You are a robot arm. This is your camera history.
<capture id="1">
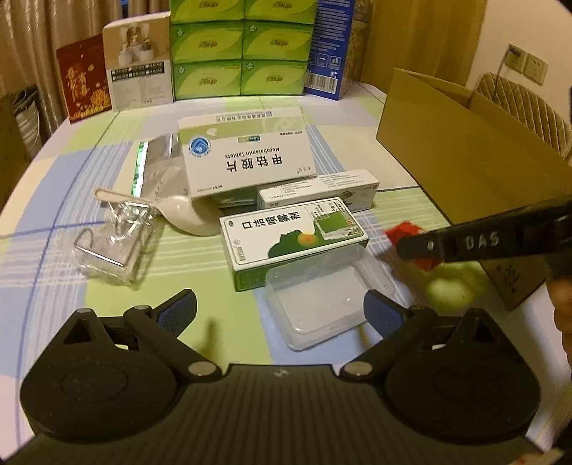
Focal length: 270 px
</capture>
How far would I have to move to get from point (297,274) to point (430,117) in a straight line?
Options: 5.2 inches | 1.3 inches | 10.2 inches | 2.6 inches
10.2 inches
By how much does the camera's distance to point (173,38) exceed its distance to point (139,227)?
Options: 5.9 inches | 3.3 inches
5.9 inches
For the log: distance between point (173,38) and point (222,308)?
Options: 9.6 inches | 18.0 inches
18.0 inches
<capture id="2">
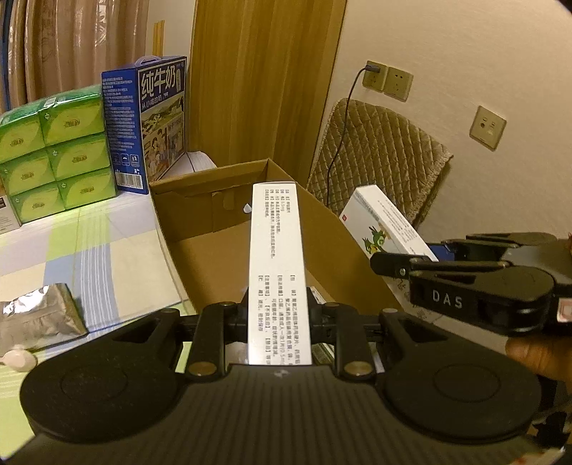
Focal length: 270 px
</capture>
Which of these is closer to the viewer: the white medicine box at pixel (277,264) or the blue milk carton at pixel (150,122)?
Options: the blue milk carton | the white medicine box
the white medicine box
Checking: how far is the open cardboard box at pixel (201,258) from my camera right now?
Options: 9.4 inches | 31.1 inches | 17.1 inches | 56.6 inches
17.1 inches
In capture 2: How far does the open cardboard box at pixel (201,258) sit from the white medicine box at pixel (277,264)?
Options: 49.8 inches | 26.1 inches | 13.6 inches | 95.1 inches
13.6 inches
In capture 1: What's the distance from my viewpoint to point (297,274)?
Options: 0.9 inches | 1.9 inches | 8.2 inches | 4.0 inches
8.2 inches
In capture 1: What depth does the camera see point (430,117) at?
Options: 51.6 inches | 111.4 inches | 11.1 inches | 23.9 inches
11.1 inches
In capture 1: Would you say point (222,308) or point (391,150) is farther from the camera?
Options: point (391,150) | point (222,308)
point (391,150)
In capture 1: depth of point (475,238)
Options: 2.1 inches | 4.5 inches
4.5 inches
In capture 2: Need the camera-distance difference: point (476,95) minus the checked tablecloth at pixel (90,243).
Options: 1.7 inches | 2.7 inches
2.7 inches
